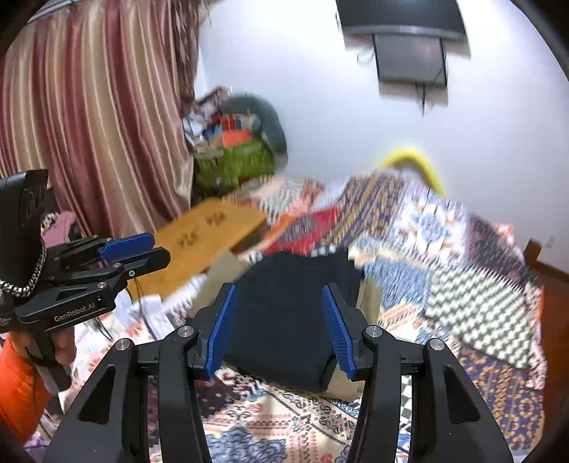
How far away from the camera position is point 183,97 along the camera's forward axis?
1.474 m

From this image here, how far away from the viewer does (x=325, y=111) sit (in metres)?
1.247

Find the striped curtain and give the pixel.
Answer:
[89,124]

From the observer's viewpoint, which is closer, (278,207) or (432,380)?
(432,380)

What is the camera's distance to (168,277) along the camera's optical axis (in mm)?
541

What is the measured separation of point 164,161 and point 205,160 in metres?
0.314

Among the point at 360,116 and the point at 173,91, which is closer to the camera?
the point at 360,116

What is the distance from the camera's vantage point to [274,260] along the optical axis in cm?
38.5

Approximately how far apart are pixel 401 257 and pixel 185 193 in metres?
1.546

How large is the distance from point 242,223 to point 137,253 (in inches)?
22.99

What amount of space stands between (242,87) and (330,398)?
189.9cm

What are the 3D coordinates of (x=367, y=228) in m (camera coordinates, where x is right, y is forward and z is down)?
(0.202, 0.471, -0.017)

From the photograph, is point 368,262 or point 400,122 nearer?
point 368,262

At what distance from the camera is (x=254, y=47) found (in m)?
1.194

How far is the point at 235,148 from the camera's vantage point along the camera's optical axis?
1364 millimetres

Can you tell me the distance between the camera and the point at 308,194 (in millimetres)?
907

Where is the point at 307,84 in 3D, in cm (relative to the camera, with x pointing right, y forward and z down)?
(19.3, 119.8, -100.4)

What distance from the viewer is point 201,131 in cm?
150.6
